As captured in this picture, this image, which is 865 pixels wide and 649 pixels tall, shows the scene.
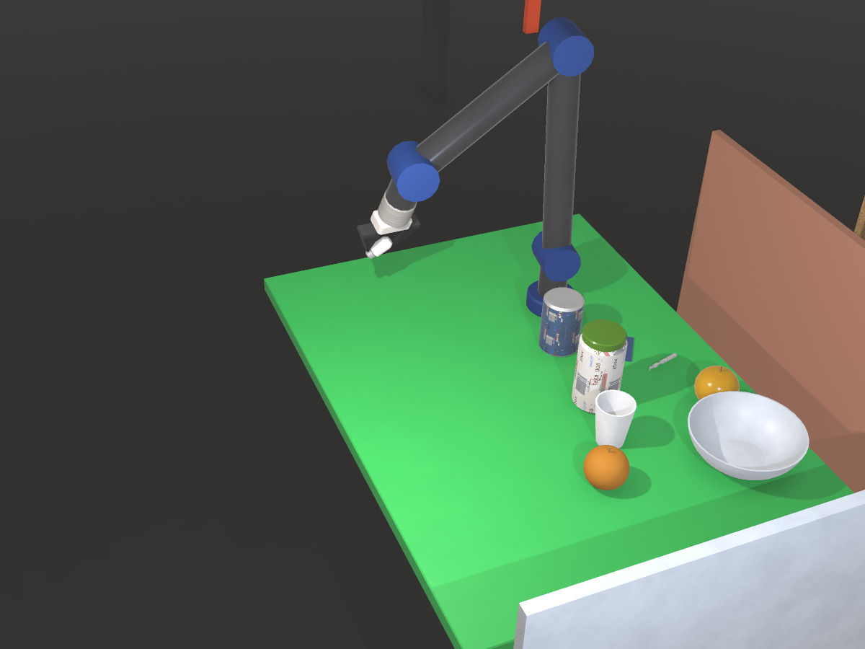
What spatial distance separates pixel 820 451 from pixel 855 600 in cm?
87.5

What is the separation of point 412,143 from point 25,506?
58.96 inches

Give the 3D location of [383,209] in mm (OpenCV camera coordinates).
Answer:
(-83, -195, 1951)

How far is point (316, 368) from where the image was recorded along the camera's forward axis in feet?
6.769

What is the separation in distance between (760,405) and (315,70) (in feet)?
10.756

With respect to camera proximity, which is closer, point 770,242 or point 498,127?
point 770,242

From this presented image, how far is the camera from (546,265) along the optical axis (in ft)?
6.981

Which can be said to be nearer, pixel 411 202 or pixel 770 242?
pixel 411 202

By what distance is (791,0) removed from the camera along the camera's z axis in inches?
221.68

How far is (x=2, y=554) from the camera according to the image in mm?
2664

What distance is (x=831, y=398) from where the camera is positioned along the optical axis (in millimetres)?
2370

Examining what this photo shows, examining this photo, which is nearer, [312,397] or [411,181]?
[411,181]

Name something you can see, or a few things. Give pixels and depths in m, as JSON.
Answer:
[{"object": "can", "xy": [561, 321], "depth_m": 2.060}, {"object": "jar", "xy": [598, 362], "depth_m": 1.916}]

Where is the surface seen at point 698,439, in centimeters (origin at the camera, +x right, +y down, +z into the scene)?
(44.3, 19.1, 191.3)

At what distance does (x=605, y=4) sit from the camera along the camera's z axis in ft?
18.066

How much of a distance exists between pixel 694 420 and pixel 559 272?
1.303 feet

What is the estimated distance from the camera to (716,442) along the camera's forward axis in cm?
193.3

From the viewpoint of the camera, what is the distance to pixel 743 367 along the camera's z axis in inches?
103.82
